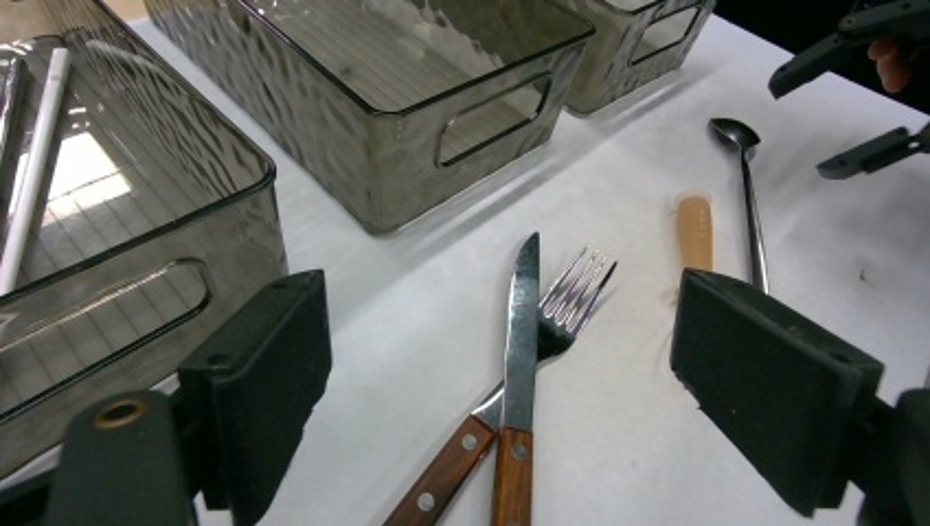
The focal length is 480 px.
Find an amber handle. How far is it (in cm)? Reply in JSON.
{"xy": [514, 487], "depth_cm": 17.4}
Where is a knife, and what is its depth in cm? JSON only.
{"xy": [518, 389], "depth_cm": 20.1}
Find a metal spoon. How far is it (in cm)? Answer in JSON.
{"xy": [733, 132], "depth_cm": 34.8}
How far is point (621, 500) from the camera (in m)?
0.19
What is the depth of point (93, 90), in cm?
27.2
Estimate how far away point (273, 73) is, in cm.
23.1
